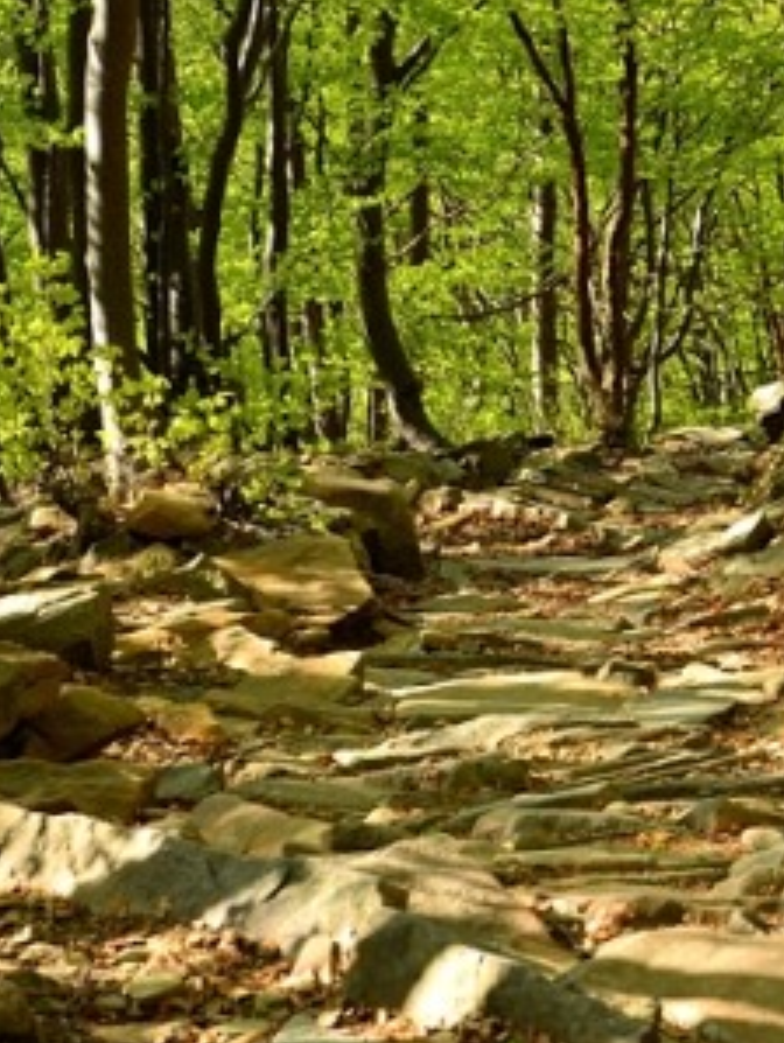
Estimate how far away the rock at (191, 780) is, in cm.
714.1
